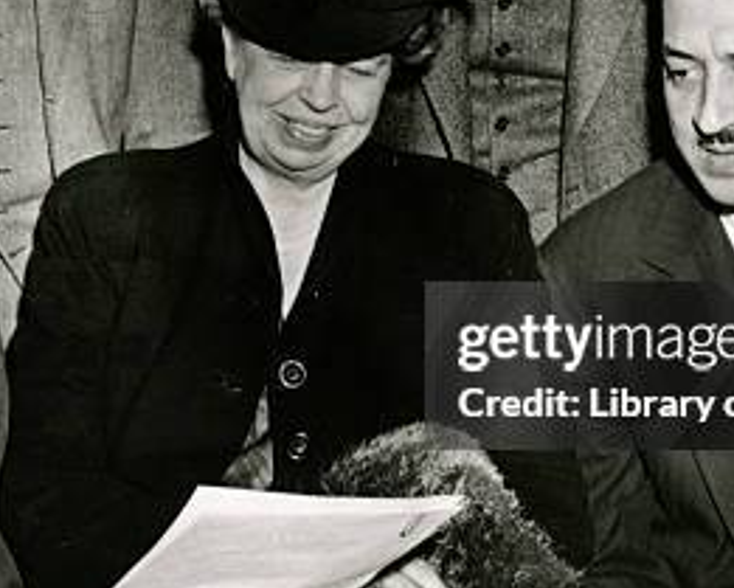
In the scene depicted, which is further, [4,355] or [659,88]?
[659,88]

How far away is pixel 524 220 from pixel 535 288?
0.09 meters

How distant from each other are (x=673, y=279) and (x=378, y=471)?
1.88 ft

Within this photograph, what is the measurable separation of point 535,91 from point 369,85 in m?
0.61

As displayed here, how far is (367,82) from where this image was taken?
2380mm

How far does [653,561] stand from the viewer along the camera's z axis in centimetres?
254

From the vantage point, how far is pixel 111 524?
2256mm

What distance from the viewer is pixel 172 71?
9.83 ft

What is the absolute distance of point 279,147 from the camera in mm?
2405

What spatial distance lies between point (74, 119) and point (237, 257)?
60 cm

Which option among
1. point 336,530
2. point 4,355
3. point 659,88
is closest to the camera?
point 336,530

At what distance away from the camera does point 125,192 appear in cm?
242

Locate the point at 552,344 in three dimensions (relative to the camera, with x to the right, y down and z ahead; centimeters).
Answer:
(24, 6, 251)

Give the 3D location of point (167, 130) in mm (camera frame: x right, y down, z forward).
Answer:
(-309, -252, 2974)

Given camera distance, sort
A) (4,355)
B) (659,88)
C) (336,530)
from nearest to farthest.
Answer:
(336,530), (4,355), (659,88)

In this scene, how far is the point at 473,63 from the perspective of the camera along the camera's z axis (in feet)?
9.64

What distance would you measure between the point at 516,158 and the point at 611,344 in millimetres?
480

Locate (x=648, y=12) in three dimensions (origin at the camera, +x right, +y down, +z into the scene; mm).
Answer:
(423, -423, 2902)

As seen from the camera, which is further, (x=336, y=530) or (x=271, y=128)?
(x=271, y=128)

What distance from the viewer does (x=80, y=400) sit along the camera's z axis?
2.34m

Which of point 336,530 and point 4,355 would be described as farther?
point 4,355

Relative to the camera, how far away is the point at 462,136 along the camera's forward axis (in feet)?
9.60

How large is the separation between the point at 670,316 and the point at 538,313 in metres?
0.19
